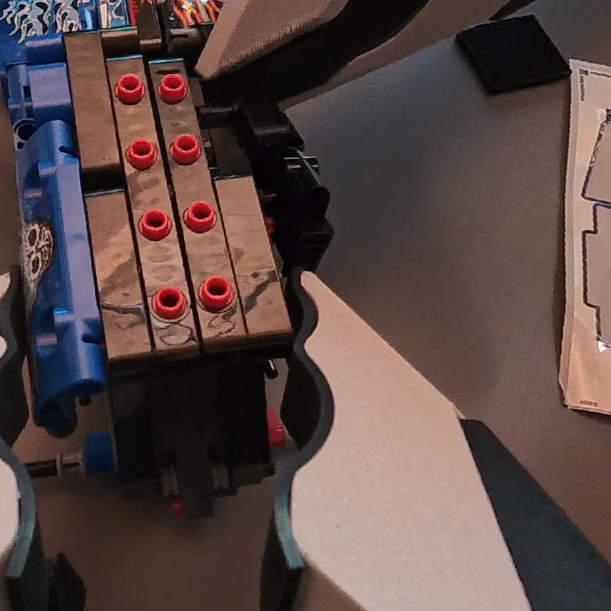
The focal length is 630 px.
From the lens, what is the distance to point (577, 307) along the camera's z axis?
226 mm

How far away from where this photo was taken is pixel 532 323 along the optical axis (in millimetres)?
224

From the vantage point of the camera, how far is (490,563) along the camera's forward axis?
0.08m

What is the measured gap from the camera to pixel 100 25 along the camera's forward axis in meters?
0.16

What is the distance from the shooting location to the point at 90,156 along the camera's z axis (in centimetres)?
11.5

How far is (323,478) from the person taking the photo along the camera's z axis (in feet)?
0.27

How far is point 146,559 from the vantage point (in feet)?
0.54
